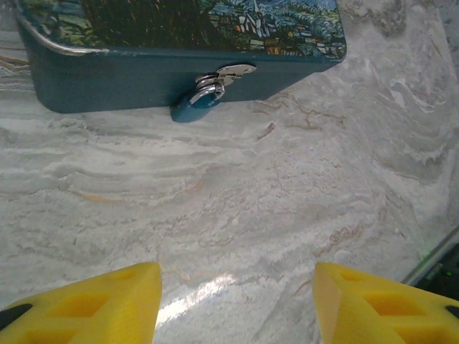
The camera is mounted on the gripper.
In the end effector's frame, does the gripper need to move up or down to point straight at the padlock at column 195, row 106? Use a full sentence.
In the tool frame, pointing straight at the padlock at column 195, row 106 requires the gripper to move up.
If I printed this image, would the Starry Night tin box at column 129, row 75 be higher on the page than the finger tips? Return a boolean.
True.
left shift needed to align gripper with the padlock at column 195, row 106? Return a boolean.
true
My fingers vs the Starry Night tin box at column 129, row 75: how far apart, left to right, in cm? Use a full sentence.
Centering the tool tip on the Starry Night tin box at column 129, row 75 calls for a sideways translation of 4.8 cm to the left.
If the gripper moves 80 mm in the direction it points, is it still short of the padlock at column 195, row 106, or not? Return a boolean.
true
